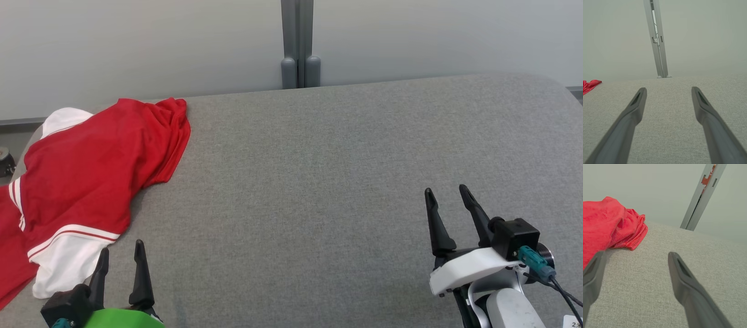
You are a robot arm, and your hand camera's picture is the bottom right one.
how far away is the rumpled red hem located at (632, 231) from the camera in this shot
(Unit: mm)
It's roughly 311 mm from the lens.
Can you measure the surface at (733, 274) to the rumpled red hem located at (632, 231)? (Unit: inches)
My estimate is 8.9 in.
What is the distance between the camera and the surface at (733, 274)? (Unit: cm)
Maybe 34.9 cm.
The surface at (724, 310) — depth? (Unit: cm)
Around 26.2 cm.
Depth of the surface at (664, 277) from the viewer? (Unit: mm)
It's about 274 mm away.
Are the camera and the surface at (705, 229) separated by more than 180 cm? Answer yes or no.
no
